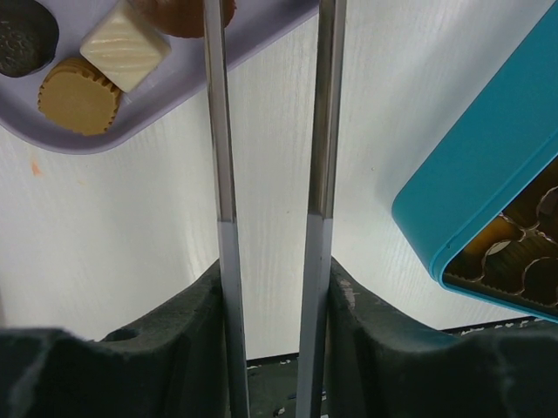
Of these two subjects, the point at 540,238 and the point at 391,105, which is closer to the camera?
the point at 391,105

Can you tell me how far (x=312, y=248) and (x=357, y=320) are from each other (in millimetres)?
31

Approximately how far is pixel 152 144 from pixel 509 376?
186mm

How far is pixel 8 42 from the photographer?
137mm

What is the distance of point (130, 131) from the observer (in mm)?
170

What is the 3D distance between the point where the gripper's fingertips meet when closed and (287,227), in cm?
9.3

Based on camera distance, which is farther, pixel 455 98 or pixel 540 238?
pixel 540 238

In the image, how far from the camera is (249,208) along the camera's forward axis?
227mm

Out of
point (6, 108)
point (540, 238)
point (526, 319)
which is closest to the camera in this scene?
point (6, 108)

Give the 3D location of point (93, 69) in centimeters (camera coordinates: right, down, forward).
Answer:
(-7.5, -5.6, 15.2)

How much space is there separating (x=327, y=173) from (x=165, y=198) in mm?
133

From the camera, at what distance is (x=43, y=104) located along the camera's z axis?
15.0 centimetres

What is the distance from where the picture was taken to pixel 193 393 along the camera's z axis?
0.222 feet

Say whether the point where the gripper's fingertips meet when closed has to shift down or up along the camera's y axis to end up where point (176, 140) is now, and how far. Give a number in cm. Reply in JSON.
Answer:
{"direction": "up", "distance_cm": 5.4}

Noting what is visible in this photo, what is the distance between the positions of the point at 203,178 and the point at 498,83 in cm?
16.7

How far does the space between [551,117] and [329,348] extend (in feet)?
0.49

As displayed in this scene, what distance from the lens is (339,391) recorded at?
0.282 feet

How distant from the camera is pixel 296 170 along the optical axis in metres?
0.22

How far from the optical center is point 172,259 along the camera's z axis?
0.24 meters

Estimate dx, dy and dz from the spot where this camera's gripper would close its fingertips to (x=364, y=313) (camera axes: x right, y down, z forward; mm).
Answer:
(20, 5, -64)

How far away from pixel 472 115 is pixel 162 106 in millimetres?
164

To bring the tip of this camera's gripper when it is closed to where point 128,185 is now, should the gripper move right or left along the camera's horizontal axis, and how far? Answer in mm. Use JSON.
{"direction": "left", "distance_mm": 80}

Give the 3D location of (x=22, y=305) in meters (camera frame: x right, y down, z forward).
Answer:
(-0.165, 0.062, 0.241)

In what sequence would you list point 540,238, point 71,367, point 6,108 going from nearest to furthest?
point 71,367 → point 6,108 → point 540,238

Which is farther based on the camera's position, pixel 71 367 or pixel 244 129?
pixel 244 129

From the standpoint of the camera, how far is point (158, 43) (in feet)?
0.50

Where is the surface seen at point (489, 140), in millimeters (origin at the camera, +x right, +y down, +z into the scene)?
(109, -35, 193)
